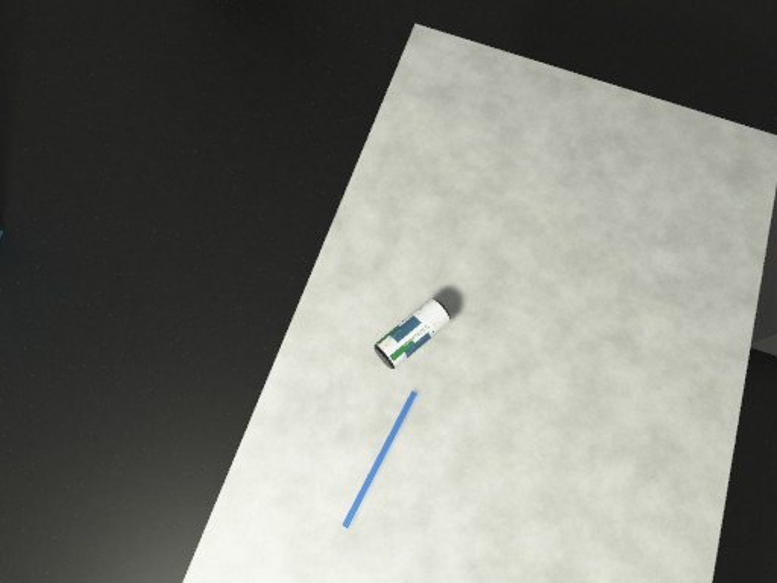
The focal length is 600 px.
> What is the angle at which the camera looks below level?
72 deg
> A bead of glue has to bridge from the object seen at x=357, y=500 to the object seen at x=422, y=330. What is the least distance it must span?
47 millimetres
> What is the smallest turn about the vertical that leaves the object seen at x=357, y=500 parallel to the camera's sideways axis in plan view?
62 deg
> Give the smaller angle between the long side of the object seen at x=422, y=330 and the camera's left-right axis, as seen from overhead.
41 deg
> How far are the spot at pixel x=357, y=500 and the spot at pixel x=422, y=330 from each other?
291 millimetres
